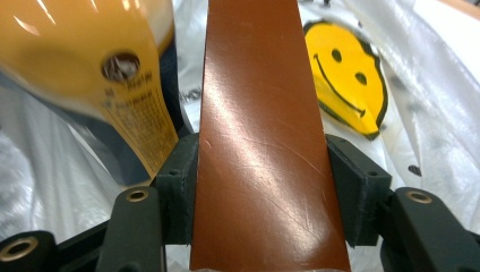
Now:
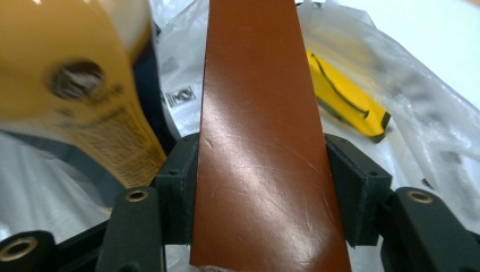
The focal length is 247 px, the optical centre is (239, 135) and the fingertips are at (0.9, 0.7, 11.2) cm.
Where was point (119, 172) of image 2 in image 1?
[141, 152]
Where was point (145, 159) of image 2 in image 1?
[162, 141]
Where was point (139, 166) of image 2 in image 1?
[158, 147]
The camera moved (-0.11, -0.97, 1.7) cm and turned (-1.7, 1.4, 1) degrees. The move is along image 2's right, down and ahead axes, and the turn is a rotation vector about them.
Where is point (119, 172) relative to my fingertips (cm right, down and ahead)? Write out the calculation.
Match in image 1: (141, 152)
Lens distortion: small
Without the rotation = (141, 152) rotated by (1.7, -1.4, -1) degrees = (134, 147)
Disparity in y = 147 − 172 = -25 px
Pixels from centre = 147 − 135 = 12 px
Depth = (focal length × move down − pixels from centre × move ahead) ÷ disparity = (247 × (-0.97) − 12 × 1.7) ÷ (-25) = (-239.59 − 20.4) ÷ (-25) = -259.99 ÷ (-25) = 10.4 cm
Right of the camera = (x − centre x) × depth ÷ focal length = (119 − 239) × 10.4 ÷ 247 = -5.1 cm
Down from the camera = (y − centre y) × depth ÷ focal length = (172 − 135) × 10.4 ÷ 247 = 1.6 cm
From the fingertips = (right, down, depth) − fingertips = (-5.1, 1.6, 10.4) − (0.9, 0.7, 11.2) = (-6.0, 0.9, -0.8) cm
Between the fingers? no
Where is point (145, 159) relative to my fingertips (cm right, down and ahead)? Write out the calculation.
Match in image 1: (162, 141)
Lens distortion: small
Without the rotation = (162, 141) rotated by (1.7, -1.4, -1) degrees = (155, 135)
Disparity in y = 135 − 159 = -24 px
Pixels from centre = 135 − 135 = 0 px
Depth = (focal length × move down − pixels from centre × move ahead) ÷ disparity = (247 × (-0.97) − 0 × 1.7) ÷ (-24) = (-239.59 − 0) ÷ (-24) = -239.59 ÷ (-24) = 10.0 cm
Right of the camera = (x − centre x) × depth ÷ focal length = (145 − 239) × 10.0 ÷ 247 = -3.8 cm
Down from the camera = (y − centre y) × depth ÷ focal length = (159 − 135) × 10.0 ÷ 247 = 1.0 cm
From the fingertips = (right, down, depth) − fingertips = (-3.8, 1.0, 10.0) − (0.9, 0.7, 11.2) = (-4.7, 0.3, -1.2) cm
Between the fingers? maybe
